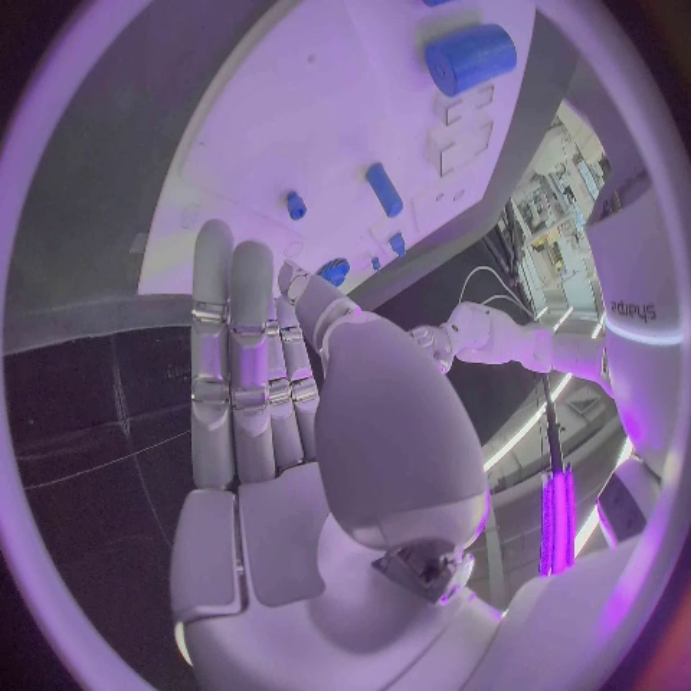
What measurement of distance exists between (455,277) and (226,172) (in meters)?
0.842

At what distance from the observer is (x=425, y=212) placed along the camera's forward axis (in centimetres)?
25.6

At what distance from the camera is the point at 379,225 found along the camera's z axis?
242 mm

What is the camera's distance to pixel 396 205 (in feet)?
0.439

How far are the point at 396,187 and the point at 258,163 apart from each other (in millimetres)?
154

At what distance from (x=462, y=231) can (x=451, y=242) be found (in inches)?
2.11

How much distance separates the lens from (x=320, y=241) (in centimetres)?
21.6

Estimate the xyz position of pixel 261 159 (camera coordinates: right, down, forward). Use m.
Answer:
(-0.051, -0.098, 0.099)

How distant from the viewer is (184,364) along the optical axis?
57.0cm

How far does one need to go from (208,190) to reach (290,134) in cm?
6.2

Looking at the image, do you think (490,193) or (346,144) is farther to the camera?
(490,193)

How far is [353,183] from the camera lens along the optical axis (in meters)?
0.157

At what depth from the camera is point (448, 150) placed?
130mm

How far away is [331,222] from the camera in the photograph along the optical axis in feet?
0.639

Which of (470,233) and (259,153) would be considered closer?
(259,153)

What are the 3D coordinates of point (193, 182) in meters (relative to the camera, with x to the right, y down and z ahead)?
(-0.091, -0.082, 0.085)

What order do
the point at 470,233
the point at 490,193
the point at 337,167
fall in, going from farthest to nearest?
1. the point at 470,233
2. the point at 490,193
3. the point at 337,167

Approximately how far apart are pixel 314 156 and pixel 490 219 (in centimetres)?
62.8

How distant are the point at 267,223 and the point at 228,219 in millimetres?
37

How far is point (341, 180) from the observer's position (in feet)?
0.489

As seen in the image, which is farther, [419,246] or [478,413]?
[478,413]

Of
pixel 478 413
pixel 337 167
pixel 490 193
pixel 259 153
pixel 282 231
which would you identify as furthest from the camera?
pixel 478 413

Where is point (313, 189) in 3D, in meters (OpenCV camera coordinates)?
(-0.021, -0.106, 0.144)
